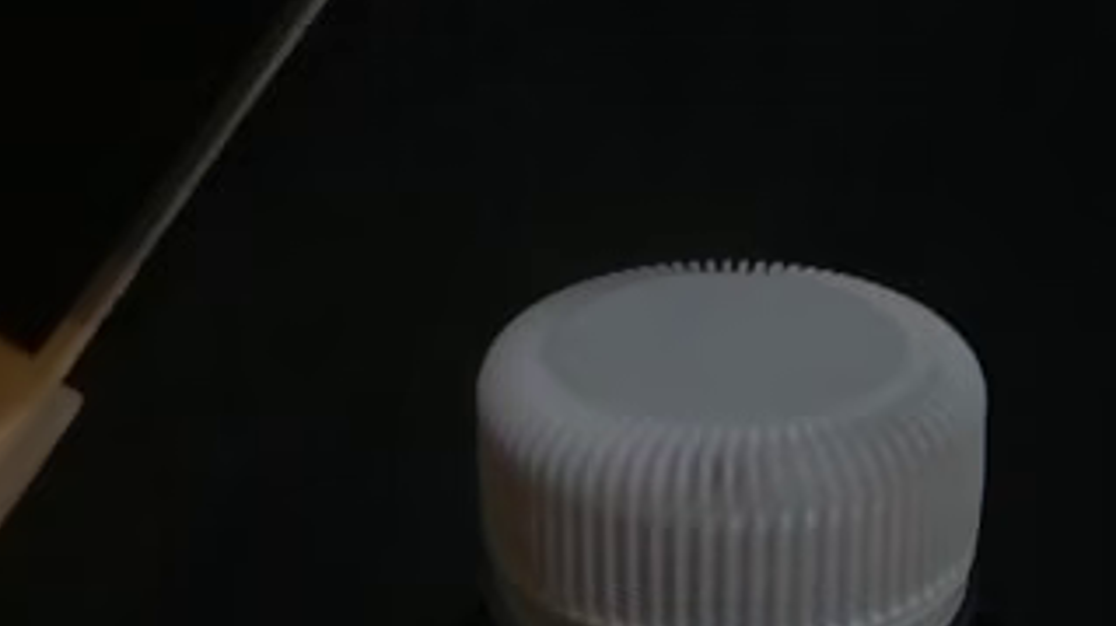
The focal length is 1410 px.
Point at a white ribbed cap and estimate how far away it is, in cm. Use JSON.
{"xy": [732, 456], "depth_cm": 6.9}
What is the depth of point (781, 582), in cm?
7.0
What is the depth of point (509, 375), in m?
0.076
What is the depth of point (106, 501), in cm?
52.7
